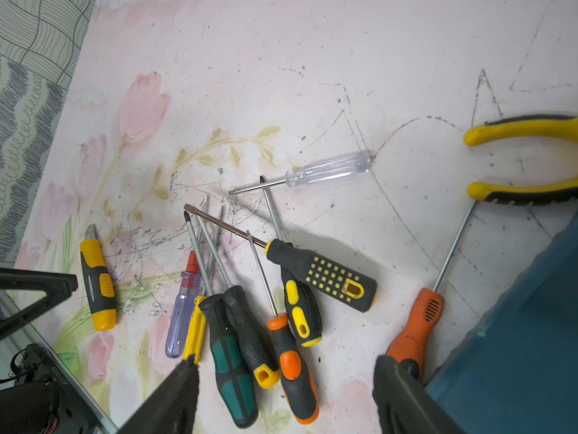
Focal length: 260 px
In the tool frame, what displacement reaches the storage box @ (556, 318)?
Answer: right 6.7 inches, down 1.3 inches, forward 2.3 inches
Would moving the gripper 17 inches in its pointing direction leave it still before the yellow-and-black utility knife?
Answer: no
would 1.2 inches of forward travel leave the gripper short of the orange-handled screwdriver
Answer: yes
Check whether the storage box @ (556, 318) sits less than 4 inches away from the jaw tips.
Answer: no
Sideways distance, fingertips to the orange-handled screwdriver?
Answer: right 3.6 inches
